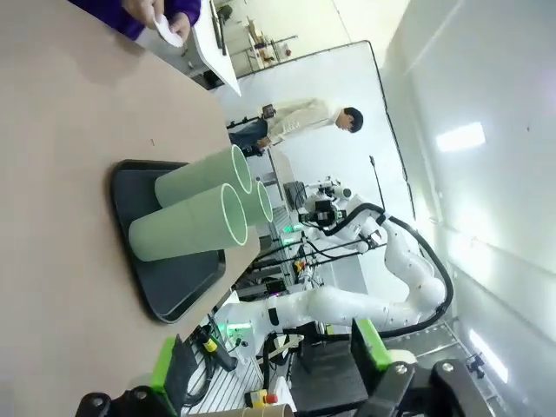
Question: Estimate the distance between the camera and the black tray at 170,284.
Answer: The scene depth at the black tray at 170,284 is 493 millimeters.

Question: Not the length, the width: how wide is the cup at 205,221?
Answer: Edge to edge, the cup at 205,221 spans 71 millimeters.

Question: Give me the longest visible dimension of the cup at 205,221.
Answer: The estimate for the length of the cup at 205,221 is 169 millimeters.

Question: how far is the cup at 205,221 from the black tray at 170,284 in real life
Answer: As the crow flies, the black tray at 170,284 to the cup at 205,221 is 175 millimeters.

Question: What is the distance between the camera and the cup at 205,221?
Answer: The range from the camera to the cup at 205,221 is 383 millimeters.

